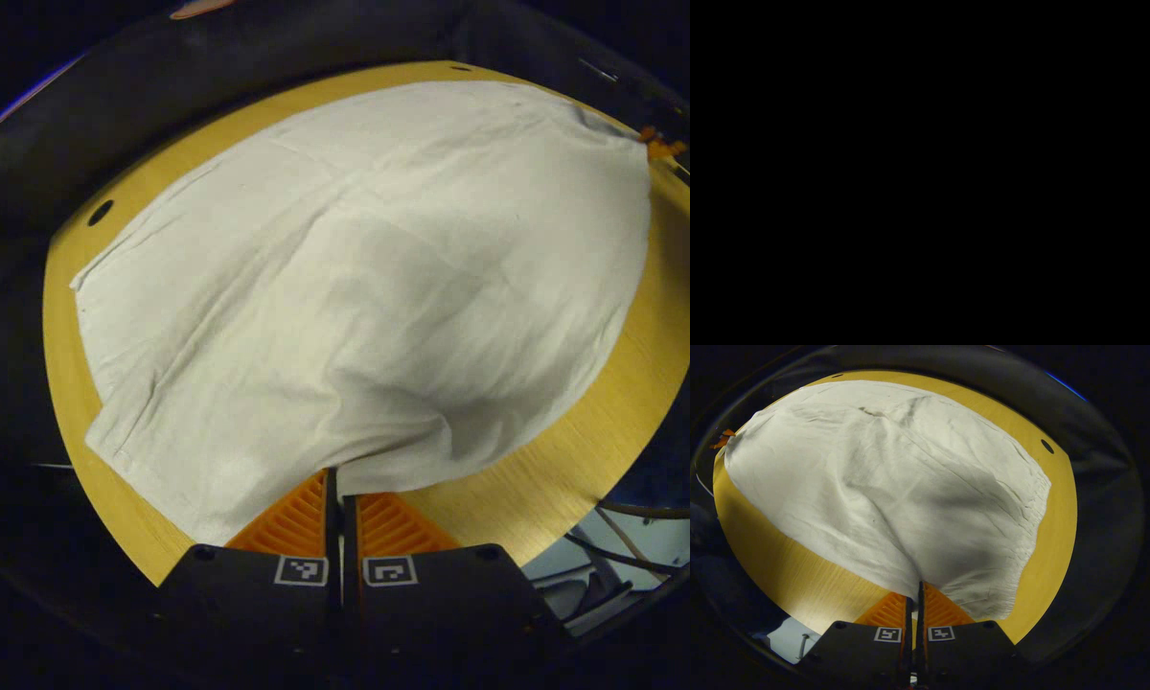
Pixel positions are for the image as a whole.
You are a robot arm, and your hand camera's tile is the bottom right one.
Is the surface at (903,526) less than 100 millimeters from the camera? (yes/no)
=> No.
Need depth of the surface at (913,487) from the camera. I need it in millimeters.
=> I'd estimate 167 millimeters.
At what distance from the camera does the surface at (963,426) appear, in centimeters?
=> 19.6 centimeters.
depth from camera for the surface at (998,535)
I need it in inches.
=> Estimated at 7.0 inches.
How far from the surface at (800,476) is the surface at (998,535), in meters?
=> Looks like 0.263 meters.
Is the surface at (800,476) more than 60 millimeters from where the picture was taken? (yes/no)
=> Yes.
